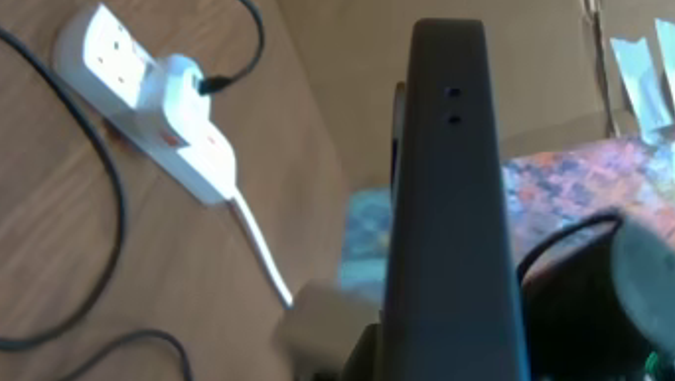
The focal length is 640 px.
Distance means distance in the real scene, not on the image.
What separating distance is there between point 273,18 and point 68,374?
59.6 cm

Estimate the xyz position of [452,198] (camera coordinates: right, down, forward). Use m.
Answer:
(0.016, 0.001, 0.085)

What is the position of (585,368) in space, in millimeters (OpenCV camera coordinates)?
(102, 73, 258)

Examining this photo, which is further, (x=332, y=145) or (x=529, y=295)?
(x=332, y=145)

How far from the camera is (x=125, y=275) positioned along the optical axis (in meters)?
0.48

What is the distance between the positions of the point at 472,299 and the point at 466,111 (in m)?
0.04

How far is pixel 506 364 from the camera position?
67 millimetres

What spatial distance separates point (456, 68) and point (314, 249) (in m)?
0.76

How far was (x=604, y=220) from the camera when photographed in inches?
10.16

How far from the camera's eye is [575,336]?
0.825 feet

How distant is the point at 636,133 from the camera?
0.98 m

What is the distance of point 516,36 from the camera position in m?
0.91

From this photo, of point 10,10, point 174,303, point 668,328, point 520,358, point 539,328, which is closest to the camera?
point 520,358

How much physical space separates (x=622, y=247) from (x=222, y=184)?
40.7 cm

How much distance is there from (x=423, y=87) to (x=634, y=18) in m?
0.90

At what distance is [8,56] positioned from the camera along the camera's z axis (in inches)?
16.27

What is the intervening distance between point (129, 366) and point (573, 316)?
32.3 centimetres

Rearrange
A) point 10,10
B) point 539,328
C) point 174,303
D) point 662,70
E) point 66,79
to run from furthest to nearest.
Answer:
1. point 662,70
2. point 174,303
3. point 66,79
4. point 10,10
5. point 539,328

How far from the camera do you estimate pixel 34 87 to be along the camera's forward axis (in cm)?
43.0

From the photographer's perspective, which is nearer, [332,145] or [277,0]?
[277,0]

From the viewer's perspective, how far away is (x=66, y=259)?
42.9cm

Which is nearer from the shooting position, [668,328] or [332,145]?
[668,328]

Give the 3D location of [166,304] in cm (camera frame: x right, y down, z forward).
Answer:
(-12.6, 8.5, 52.2)
